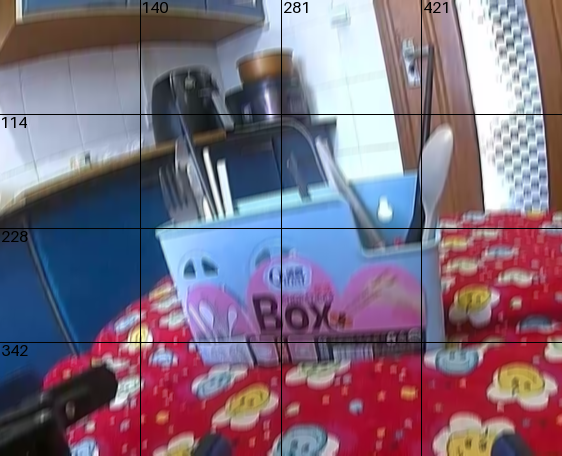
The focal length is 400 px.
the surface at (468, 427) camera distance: 15.3cm
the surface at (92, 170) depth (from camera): 78.2cm
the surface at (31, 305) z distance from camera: 66.7cm
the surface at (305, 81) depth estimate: 165.4cm
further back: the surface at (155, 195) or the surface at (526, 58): the surface at (526, 58)
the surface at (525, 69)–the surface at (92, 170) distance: 134.2cm
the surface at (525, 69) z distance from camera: 114.8cm
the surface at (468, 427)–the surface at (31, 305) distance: 77.7cm
